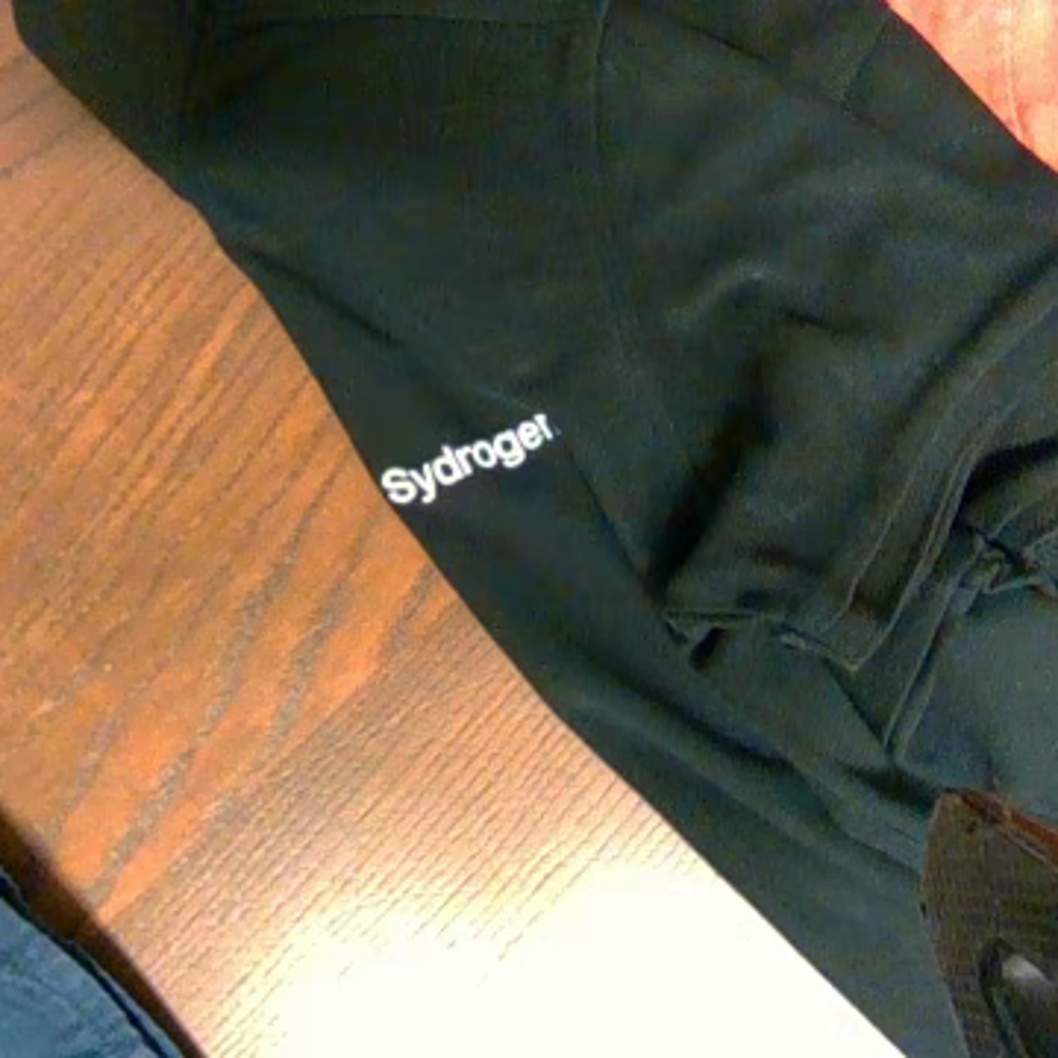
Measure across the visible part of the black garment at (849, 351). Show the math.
True span ≈ 22.4 cm
Opposite edges: (528, 677), (1038, 160)
Apparent span = √((1038 − 528)² + (677 − 160)²) = 726 px
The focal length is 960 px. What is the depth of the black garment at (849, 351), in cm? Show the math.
Depth = focal length × true span ÷ apparent span = 960 × 22.4 ÷ 726 = 29.6 cm
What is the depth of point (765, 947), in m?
0.314
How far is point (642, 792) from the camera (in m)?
0.309
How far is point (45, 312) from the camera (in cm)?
31.1
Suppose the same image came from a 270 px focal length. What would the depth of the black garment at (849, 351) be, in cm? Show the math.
Depth = focal length × true span ÷ apparent span = 270 × 22.4 ÷ 726 = 8.3 cm
